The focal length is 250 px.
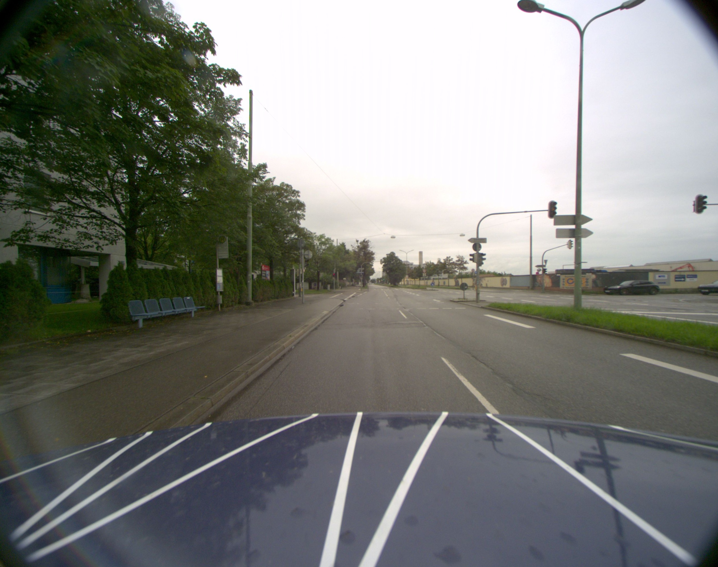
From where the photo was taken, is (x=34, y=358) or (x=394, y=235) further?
(x=394, y=235)

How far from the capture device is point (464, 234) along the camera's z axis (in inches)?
1501

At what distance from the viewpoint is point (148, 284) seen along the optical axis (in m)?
8.03

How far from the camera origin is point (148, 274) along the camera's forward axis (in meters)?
8.12

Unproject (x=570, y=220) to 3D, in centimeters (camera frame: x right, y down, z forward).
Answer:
(708, -223, 850)

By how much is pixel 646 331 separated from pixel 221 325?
11999mm

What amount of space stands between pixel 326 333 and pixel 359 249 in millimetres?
62113

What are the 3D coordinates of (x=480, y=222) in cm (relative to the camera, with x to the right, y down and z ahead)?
(763, -406, 1601)

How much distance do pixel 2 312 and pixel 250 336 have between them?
450cm

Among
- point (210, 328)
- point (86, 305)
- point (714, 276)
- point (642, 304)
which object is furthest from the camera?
point (714, 276)

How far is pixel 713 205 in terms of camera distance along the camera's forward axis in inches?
562

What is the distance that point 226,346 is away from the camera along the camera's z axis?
6.39 m

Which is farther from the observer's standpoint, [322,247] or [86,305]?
[322,247]

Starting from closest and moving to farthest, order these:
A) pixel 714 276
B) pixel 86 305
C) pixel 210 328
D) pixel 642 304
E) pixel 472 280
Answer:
pixel 210 328 < pixel 86 305 < pixel 642 304 < pixel 714 276 < pixel 472 280

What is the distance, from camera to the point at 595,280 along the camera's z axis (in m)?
30.5

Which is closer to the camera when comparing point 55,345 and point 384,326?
point 55,345

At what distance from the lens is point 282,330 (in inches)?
337

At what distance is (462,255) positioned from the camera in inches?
2021

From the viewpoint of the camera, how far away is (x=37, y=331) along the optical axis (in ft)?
17.3

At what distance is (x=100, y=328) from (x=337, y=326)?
22.4ft

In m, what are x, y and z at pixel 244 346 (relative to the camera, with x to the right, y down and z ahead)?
(-2.92, 1.51, 6.35)

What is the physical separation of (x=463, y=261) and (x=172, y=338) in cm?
5039

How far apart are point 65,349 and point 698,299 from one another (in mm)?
34686
